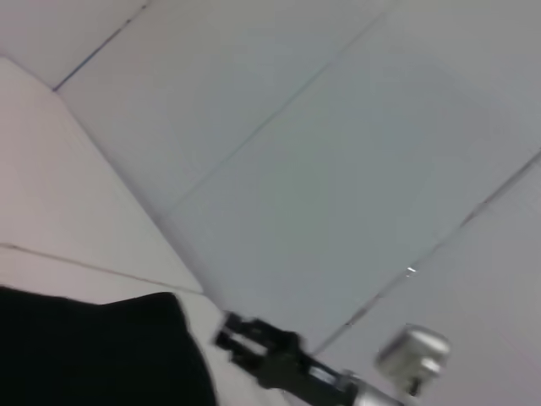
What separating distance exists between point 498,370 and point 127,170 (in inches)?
28.82

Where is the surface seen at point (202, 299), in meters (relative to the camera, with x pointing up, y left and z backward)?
(-0.158, 0.104, -0.866)

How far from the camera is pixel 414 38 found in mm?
909

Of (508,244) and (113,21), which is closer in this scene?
(508,244)

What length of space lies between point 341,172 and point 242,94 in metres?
0.247

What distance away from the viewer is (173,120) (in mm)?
1002

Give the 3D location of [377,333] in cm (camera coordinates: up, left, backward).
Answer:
(-20.5, -18.1, -83.2)

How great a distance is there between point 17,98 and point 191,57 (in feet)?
1.101

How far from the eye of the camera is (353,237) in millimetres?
871

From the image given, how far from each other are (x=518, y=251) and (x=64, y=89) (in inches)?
35.68

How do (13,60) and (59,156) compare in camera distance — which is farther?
(13,60)

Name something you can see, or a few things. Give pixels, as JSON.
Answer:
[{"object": "shirt", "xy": [93, 351]}]

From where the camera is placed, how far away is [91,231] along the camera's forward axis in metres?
0.674

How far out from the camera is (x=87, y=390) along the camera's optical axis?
16.11 inches

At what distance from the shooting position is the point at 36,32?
96.2 cm

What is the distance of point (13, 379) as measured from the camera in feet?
1.148

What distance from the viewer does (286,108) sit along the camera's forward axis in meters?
0.948
